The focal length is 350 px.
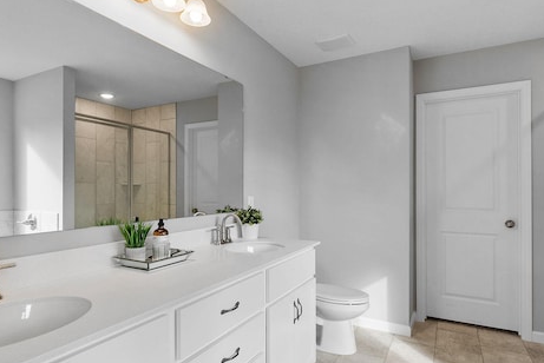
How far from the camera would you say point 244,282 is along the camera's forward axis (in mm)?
1460

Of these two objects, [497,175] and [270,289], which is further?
[497,175]

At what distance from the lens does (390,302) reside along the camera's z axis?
2.88 m

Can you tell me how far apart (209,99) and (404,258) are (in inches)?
78.2

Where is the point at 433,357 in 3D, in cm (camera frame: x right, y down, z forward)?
(113, 124, 244)

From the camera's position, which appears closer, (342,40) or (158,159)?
(158,159)

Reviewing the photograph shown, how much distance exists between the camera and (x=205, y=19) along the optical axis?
6.03ft

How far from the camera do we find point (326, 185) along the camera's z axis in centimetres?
320

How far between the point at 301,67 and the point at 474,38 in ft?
4.65

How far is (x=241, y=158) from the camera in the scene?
238cm

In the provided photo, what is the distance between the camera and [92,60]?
146 cm

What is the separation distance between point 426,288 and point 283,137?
187 cm

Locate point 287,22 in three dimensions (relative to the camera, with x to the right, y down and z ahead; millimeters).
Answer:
(105, -1132, 2515)

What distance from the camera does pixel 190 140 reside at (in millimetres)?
1981

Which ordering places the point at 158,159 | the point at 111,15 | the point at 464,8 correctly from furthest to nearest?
1. the point at 464,8
2. the point at 158,159
3. the point at 111,15

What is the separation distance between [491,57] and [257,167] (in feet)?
7.08

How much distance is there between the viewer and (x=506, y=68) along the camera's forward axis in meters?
2.91

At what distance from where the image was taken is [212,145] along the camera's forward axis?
2136 millimetres

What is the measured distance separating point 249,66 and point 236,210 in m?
1.06

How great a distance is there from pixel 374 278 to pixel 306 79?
75.7 inches

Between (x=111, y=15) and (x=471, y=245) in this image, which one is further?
(x=471, y=245)

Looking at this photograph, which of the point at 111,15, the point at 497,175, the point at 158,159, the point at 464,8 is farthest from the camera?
the point at 497,175

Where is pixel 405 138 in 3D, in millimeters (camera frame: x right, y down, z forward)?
(1079, -346, 2873)
